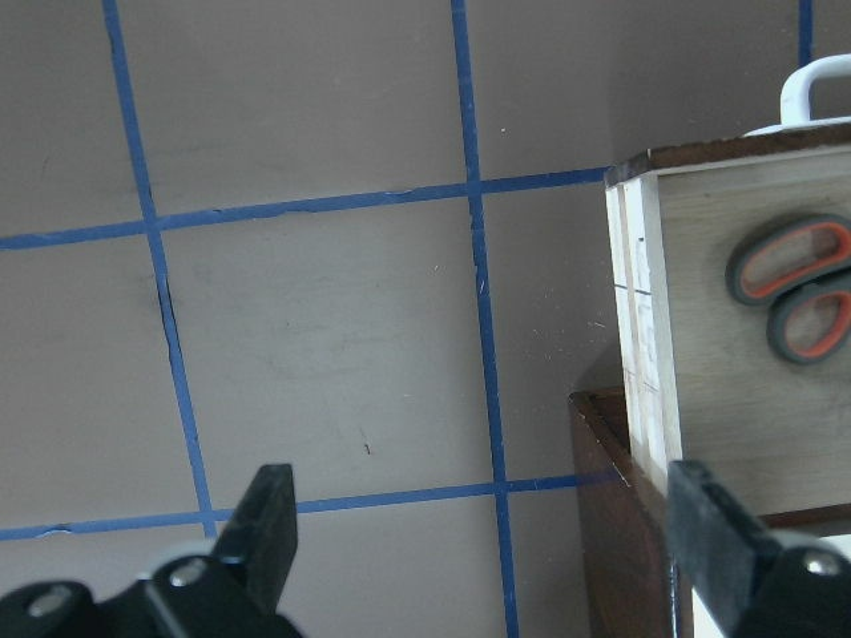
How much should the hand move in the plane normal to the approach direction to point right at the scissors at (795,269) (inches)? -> right: 7.1 / up: 1.1
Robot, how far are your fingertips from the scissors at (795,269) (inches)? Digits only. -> 10.5
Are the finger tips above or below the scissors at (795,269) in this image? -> below
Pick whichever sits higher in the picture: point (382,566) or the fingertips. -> the fingertips
